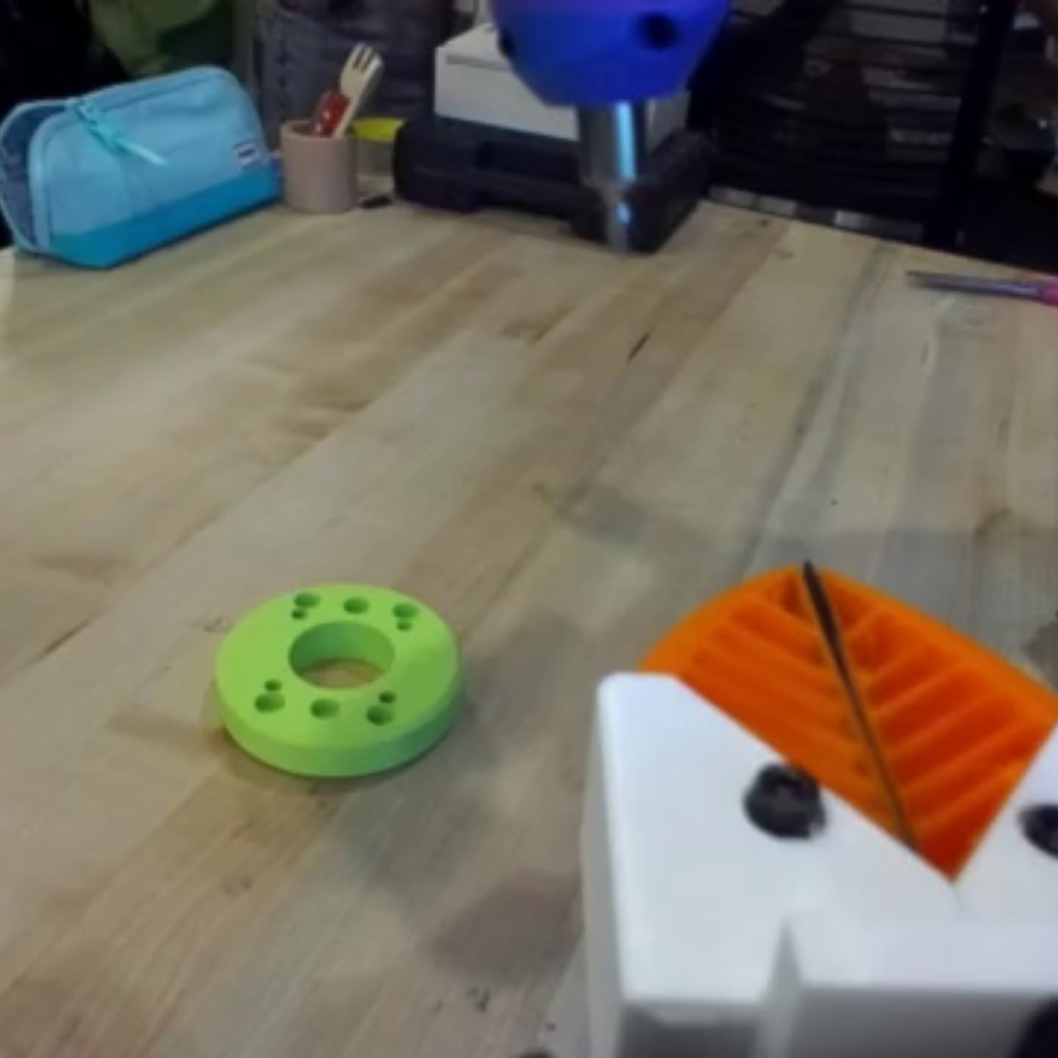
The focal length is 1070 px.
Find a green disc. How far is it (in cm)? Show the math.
Position in the image: (330, 733)
Opposite edges: (216, 680), (459, 680)
Apparent size = 459 - 216 = 243 px
Actual size ≈ 8.5 cm
Distance = focal length × actual size / apparent size = 1070 × 8.5 / 243 = 37.4 cm
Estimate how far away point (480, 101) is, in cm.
85.6
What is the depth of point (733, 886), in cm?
10.3
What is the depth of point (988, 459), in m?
0.607
